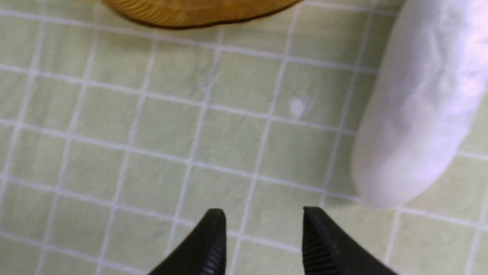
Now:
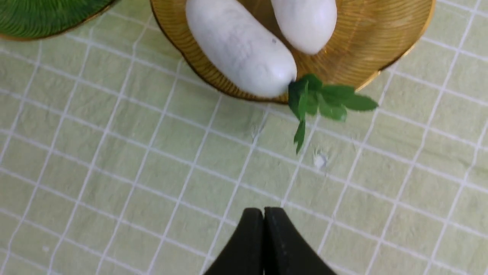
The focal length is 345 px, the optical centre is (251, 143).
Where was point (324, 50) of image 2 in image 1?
out of view
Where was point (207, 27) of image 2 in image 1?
out of view
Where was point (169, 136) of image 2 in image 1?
[94, 111]
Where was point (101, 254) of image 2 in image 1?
out of view
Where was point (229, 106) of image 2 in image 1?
[165, 56]
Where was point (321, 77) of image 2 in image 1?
out of view
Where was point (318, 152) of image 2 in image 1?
[293, 97]
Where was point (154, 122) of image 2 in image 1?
[74, 95]
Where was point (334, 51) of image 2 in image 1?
out of view
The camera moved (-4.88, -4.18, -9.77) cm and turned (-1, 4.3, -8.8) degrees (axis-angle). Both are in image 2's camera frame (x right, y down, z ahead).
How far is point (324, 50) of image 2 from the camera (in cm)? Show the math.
Same point in image 1: out of view, so can't triangulate
Depth ≈ 33.2 cm
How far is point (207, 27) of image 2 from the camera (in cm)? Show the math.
Same point in image 1: out of view, so can't triangulate
Depth ≈ 29.5 cm
